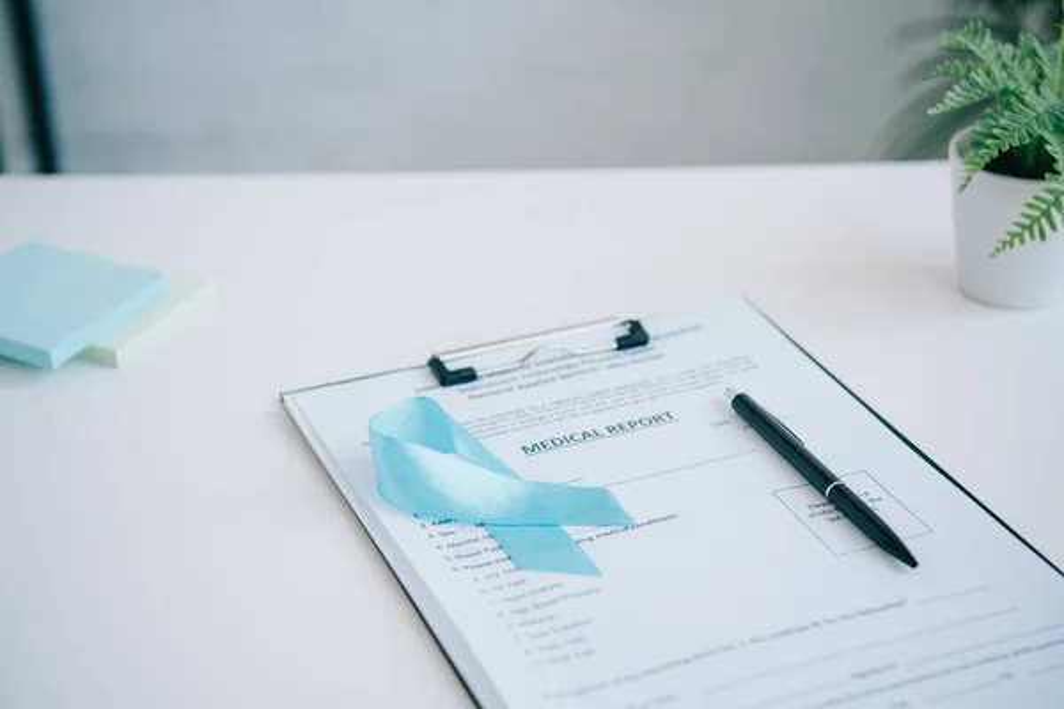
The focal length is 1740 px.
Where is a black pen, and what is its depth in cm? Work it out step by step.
Location: (820, 475)
Edges: (727, 389), (915, 566)
Span in the image = sqrt((915 - 727)^2 + (566 - 389)^2) = 258 px
Actual span: about 11.0 cm
Depth = focal length * actual span / span in the image = 1740 * 11.0 / 258 = 74.2 cm
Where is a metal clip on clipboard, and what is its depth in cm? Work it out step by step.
Location: (538, 348)
Edges: (430, 369), (644, 330)
Span in the image = sqrt((644 - 430)^2 + (369 - 330)^2) = 218 px
Actual span: about 10.3 cm
Depth = focal length * actual span / span in the image = 1740 * 10.3 / 218 = 82.2 cm
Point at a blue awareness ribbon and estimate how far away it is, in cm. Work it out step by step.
Location: (483, 488)
Edges: (369, 431), (600, 573)
Span in the image = sqrt((600 - 369)^2 + (573 - 431)^2) = 271 px
Actual span: about 11.4 cm
Depth = focal length * actual span / span in the image = 1740 * 11.4 / 271 = 73.2 cm
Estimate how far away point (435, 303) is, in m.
0.893
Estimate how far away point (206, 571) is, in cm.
70.4
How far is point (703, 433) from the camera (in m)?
0.775
